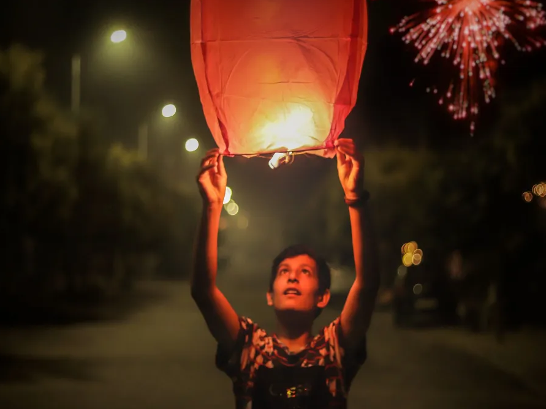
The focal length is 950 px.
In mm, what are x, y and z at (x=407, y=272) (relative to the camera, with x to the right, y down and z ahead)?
(3833, 1925, 27101)

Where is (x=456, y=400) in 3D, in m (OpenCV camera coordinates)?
(2.60, 2.79, 13.52)

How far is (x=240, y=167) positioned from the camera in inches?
189

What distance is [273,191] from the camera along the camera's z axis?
27.1 feet

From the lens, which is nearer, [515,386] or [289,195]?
[515,386]

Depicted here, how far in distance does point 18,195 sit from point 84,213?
42.7ft

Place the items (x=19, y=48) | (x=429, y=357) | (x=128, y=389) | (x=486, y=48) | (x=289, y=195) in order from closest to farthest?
(x=486, y=48) < (x=128, y=389) < (x=429, y=357) < (x=19, y=48) < (x=289, y=195)

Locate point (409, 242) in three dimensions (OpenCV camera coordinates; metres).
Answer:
(7.02, 1.97, 48.97)

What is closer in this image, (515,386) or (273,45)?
(273,45)

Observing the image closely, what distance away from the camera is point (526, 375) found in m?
16.9

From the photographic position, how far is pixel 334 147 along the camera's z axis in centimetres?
433

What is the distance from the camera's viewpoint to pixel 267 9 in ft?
13.7

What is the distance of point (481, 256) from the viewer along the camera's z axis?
2485cm

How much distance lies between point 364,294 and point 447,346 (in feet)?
60.0

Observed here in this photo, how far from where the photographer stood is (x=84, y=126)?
3463 cm

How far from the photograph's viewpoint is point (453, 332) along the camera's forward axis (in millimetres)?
25426

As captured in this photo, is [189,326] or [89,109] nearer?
[189,326]

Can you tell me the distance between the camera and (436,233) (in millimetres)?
27375

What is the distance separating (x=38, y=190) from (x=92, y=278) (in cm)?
2390

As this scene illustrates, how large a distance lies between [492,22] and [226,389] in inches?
382

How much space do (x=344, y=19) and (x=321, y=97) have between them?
0.35 meters

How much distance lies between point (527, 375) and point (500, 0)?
1151cm

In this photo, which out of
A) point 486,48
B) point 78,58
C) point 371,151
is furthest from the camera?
point 371,151
